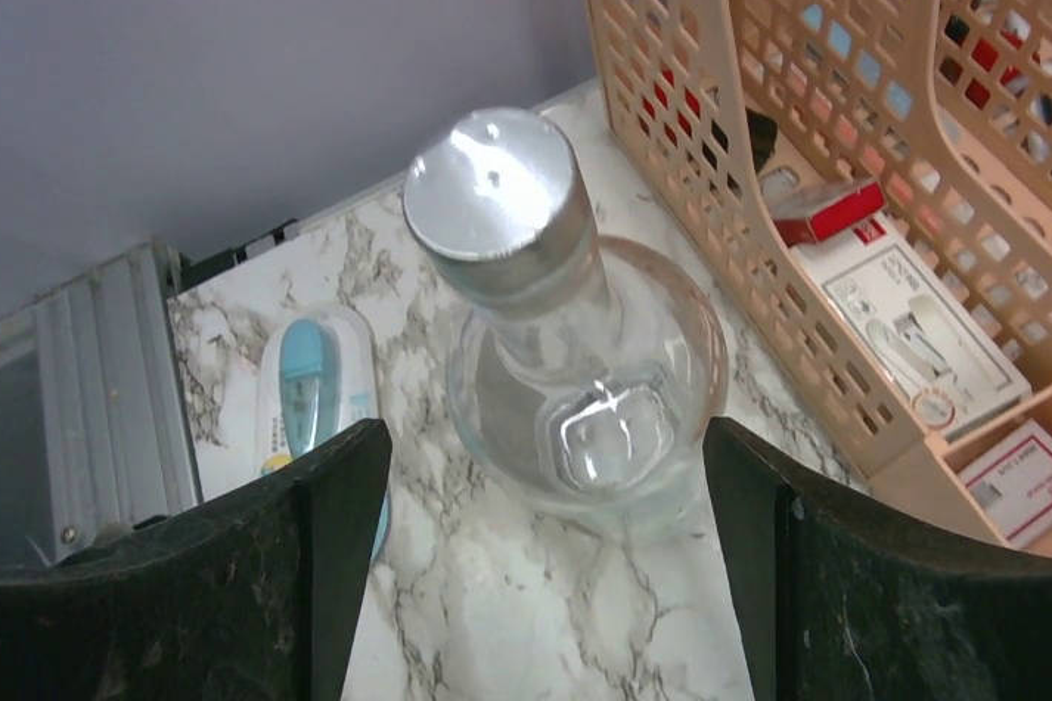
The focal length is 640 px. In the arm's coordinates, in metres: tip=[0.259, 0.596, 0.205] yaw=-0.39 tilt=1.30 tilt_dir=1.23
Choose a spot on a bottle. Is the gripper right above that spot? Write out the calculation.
Bottle: pixel (587, 365)
Going straight down, the gripper lands at: (579, 476)
Offset right in the image ~ 0.008 m
Offset up in the image ~ 0.021 m
Image right, in the arm's axes = (cos(yaw), sin(yaw)) = (cos(-0.39), sin(-0.39)) = (0.925, -0.380)
Image up, in the arm's axes = (-sin(yaw), cos(yaw)) = (0.380, 0.925)
Move = offset right * image right + offset up * image up = 0.008 * (0.925, -0.380) + 0.021 * (0.380, 0.925) = (0.015, 0.016) m
Goal = tip + move = (0.259, 0.596) + (0.015, 0.016) = (0.274, 0.612) m
Length of the move = sqrt(0.015**2 + 0.016**2) = 0.022 m
Lined up (within 0.02 m)? 0.022 >= 0.02, so no
